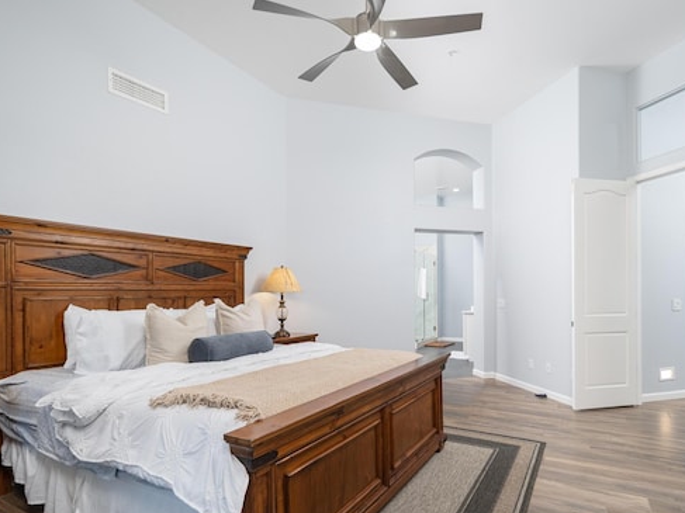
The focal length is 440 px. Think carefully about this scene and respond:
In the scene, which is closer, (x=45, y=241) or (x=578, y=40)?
(x=45, y=241)

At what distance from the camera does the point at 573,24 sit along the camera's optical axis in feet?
11.9

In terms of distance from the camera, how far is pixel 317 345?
3.47 metres

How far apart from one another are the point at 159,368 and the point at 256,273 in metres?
2.38

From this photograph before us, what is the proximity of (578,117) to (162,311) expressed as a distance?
423 centimetres

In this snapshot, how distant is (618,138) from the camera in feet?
14.7

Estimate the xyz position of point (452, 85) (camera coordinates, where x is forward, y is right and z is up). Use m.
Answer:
(4.77, 1.20, 1.86)

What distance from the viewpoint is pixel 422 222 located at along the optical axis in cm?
564

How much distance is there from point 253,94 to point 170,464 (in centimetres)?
400

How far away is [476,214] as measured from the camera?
19.2ft

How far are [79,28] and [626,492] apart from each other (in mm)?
4630

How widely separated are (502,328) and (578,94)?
286 cm

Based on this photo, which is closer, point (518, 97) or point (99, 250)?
point (99, 250)

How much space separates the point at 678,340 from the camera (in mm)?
4575

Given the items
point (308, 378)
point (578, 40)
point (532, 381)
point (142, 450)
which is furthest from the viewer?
point (532, 381)

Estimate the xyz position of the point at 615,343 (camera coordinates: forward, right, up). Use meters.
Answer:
(4.28, 2.75, -0.88)

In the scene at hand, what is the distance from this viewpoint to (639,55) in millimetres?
4145

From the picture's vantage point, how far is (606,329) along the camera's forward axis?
428 cm

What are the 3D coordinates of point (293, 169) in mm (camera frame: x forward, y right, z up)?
(5241, -566, 1020)

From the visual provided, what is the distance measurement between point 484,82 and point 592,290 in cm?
245

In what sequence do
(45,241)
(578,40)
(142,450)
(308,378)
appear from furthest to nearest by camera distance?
1. (578,40)
2. (45,241)
3. (308,378)
4. (142,450)

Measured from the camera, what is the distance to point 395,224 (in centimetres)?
552

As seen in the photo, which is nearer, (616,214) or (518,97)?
(616,214)
